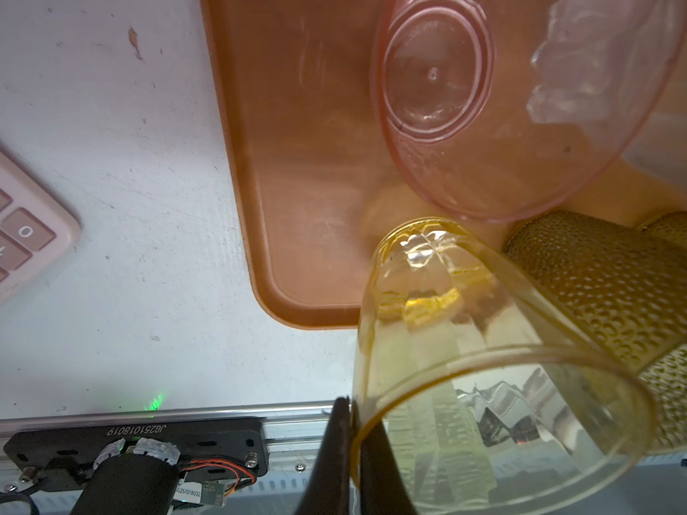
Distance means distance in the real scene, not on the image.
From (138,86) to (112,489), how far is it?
255 mm

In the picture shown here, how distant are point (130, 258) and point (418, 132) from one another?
178mm

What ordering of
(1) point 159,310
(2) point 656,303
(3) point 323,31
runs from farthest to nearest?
(1) point 159,310
(3) point 323,31
(2) point 656,303

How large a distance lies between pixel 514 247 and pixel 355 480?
0.501 feet

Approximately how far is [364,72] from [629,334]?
14.2 centimetres

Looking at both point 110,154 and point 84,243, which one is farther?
point 84,243

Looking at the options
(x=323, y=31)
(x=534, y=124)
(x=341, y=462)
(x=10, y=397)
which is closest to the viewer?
(x=341, y=462)

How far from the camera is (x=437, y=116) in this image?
5.62 inches

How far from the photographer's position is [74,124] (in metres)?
0.141

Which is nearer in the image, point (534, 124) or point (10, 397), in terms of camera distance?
point (534, 124)

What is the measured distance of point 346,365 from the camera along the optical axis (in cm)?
22.8

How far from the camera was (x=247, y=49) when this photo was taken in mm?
127

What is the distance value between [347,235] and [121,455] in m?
0.240

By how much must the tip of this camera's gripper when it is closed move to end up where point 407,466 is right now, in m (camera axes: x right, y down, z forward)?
(0.023, 0.025, 0.016)

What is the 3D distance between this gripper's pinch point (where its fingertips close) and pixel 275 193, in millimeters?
110

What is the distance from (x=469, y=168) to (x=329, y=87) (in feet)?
0.274

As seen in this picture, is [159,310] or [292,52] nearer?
[292,52]

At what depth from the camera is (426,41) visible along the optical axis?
128 mm

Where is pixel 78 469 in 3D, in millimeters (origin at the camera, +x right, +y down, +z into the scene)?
(-203, 152, 229)

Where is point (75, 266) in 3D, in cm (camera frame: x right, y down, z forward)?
(-15.9, 0.5, 17.7)

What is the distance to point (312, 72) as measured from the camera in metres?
0.132

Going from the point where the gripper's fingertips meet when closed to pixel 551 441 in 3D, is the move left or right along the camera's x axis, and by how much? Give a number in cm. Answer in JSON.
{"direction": "right", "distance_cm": 7.8}

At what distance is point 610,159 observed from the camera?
0.157 metres

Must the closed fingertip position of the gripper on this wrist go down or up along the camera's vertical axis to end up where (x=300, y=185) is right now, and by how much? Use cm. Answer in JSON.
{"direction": "up", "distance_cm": 8.6}

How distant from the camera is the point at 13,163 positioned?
0.144m

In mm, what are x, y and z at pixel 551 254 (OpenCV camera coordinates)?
(104, -2, 141)

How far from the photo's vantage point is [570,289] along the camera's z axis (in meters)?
0.123
